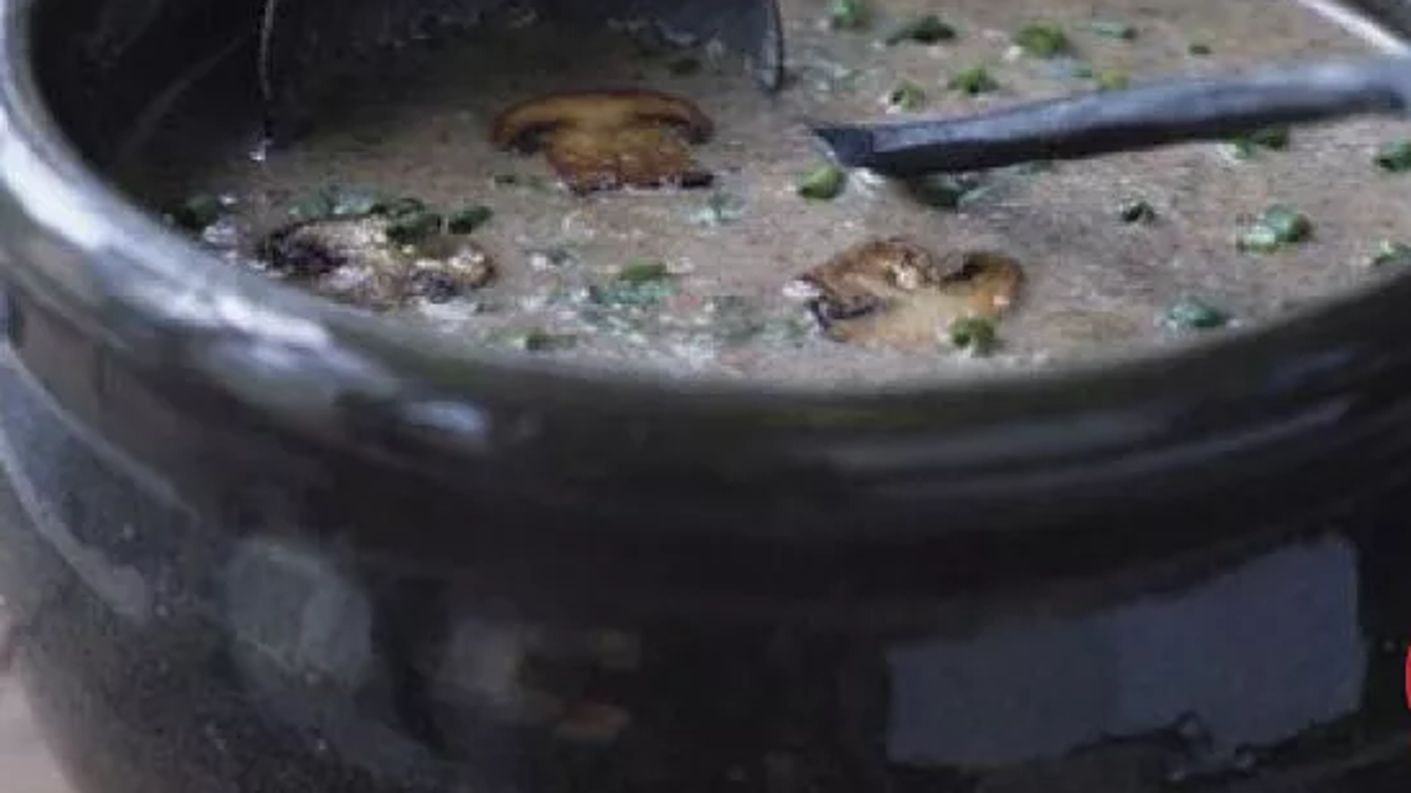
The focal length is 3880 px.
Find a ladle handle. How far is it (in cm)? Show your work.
Position in the image: (1118, 119)
Endpoints: (840, 155), (1391, 83)
Size in the image = sqrt((1391 - 840)^2 + (155 - 83)^2) = 556 px
Real size: about 8.0 cm
Depth = focal length * real size / size in the image = 3880 * 8.0 / 556 = 55.8 cm
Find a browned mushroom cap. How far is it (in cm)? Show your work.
Position in the image: (611, 137)
Endpoints: (495, 127), (709, 137)
Size in the image = sqrt((709 - 495)^2 + (137 - 127)^2) = 214 px
Real size: about 3.6 cm
Depth = focal length * real size / size in the image = 3880 * 3.6 / 214 = 65.3 cm
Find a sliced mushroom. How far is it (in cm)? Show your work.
Position in the image: (374, 261)
Endpoints: (261, 251), (493, 274)
Size in the image = sqrt((493 - 261)^2 + (274 - 251)^2) = 233 px
Real size: about 3.6 cm
Depth = focal length * real size / size in the image = 3880 * 3.6 / 233 = 59.9 cm
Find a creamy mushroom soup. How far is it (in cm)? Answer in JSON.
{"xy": [802, 238], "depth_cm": 61.3}
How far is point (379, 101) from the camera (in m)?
0.66
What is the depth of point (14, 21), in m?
0.57
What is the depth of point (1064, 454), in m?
0.47
